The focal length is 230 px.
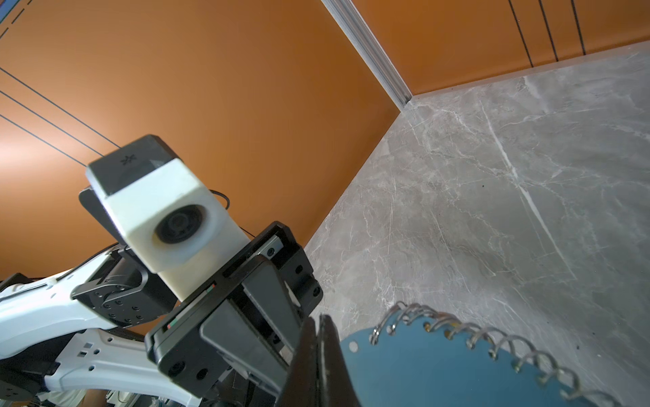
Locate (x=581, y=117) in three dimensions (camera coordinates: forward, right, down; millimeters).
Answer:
(317, 368, -103)

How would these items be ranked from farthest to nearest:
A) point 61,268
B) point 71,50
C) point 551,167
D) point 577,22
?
point 61,268 → point 71,50 → point 577,22 → point 551,167

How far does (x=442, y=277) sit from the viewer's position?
334 millimetres

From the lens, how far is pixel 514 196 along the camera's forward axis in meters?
0.324

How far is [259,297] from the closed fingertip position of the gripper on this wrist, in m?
0.042

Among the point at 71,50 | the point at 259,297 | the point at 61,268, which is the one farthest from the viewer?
the point at 61,268

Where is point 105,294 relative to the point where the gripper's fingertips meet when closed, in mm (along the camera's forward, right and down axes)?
(108, -186, 30)

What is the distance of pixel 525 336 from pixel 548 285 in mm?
58

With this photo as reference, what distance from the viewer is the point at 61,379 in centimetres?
29.3

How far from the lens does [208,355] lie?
0.129 metres

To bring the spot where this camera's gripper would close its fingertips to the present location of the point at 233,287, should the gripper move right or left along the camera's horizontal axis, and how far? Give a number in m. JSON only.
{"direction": "left", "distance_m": 0.046}

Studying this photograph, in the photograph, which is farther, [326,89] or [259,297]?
[326,89]

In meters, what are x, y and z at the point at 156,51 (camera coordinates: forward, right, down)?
(0.513, -0.362, -0.307)

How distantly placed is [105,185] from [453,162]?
496mm

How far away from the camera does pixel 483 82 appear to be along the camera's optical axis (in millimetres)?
506

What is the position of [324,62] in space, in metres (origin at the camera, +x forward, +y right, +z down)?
(0.651, 0.020, -0.358)

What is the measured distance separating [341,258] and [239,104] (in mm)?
444

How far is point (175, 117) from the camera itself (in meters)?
0.550

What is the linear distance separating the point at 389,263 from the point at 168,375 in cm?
36.7

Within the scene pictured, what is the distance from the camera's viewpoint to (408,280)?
370mm

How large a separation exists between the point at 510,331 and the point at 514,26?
0.492 meters

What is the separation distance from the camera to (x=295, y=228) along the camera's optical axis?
713 mm

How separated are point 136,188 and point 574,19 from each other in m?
0.615

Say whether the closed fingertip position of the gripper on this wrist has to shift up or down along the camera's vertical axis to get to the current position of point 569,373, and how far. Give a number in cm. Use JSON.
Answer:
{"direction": "down", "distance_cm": 9.5}

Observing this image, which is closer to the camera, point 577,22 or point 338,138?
point 577,22

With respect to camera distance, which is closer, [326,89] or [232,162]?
[232,162]

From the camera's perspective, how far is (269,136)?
63.5cm
